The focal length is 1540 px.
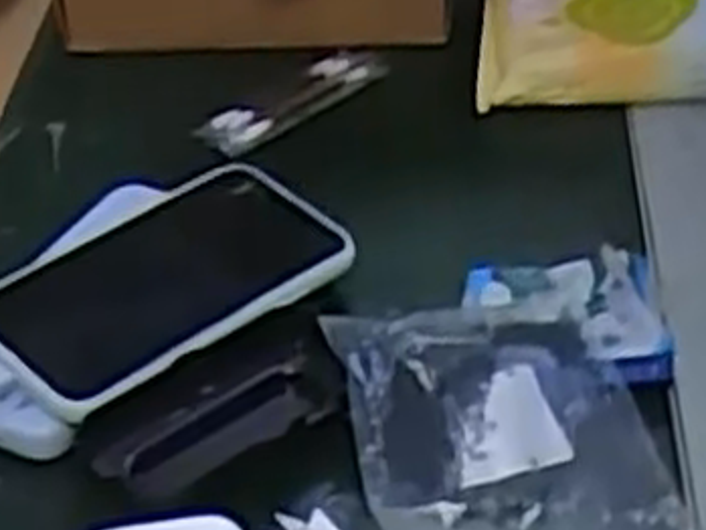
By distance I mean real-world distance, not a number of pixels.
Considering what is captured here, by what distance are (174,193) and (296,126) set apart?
9.2 centimetres

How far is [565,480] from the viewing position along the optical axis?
0.555 m

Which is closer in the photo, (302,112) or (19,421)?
(19,421)

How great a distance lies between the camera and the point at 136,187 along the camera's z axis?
0.669 metres

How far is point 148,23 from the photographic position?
80.1cm

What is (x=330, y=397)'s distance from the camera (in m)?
0.597

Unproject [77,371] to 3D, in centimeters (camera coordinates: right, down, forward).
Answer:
(-10.1, 3.9, 55.9)

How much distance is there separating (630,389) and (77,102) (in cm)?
32.8

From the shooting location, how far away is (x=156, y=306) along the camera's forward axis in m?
0.596

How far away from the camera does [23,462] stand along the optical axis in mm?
564

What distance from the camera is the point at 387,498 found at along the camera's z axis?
53.6 centimetres

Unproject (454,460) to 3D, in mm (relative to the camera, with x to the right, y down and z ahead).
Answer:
(35, 69, 552)

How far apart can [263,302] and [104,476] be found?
0.107 meters

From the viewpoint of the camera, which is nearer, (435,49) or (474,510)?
(474,510)

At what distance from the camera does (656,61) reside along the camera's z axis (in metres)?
0.756

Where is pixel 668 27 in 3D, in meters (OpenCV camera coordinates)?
(0.152, -0.116, 0.764)

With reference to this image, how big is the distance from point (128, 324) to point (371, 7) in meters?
0.271

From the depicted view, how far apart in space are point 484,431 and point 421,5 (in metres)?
0.298

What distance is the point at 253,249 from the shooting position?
0.626m

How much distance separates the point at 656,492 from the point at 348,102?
28.0 centimetres
